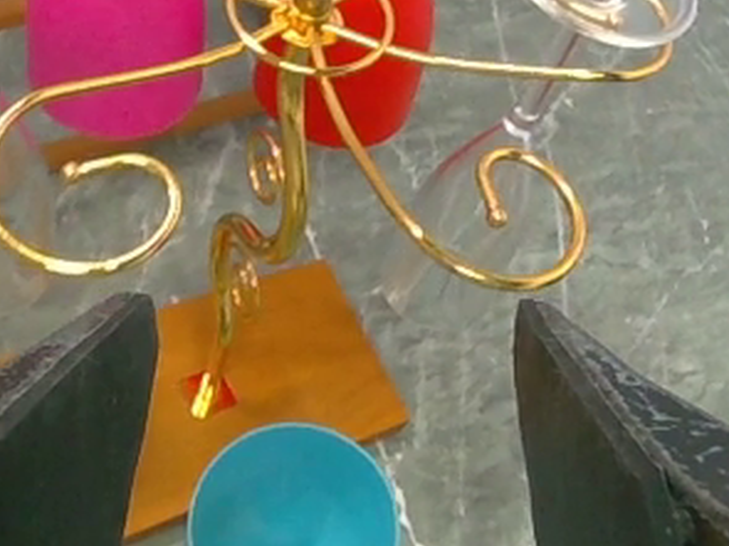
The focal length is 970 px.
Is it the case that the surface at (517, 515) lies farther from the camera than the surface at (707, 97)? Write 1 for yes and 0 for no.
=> 0
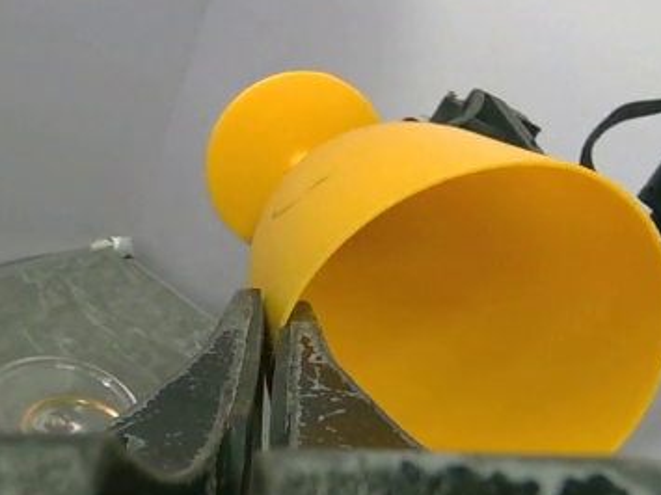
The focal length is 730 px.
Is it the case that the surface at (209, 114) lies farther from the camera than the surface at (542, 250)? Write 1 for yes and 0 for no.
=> 1
